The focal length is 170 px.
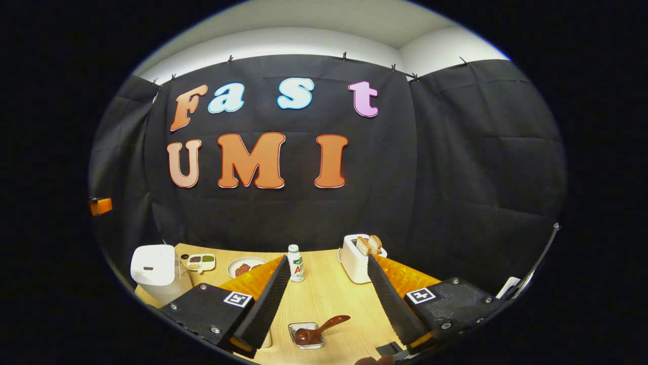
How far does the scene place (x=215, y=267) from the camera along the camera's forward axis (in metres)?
0.538

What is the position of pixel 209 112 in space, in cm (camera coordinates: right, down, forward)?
(-66.0, -46.7, 63.3)

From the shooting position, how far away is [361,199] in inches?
35.63

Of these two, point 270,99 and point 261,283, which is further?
point 270,99

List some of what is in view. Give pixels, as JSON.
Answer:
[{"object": "small clear dish", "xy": [309, 346]}]

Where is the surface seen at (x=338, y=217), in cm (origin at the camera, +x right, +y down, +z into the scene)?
(6.3, 19.9, 89.4)

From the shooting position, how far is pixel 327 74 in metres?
0.762

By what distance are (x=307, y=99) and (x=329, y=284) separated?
100.8cm

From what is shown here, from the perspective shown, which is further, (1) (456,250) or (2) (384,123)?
(2) (384,123)

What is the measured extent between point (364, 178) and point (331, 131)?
34.2 centimetres

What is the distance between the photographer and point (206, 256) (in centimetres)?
59.4

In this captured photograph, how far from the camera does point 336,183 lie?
85.9 cm

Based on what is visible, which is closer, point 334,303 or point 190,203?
point 334,303

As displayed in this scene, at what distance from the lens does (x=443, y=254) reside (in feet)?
2.160

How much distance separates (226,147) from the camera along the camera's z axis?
0.698 meters

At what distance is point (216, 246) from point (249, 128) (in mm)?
838

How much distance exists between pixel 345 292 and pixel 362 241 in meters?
0.236

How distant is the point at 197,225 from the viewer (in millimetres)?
749
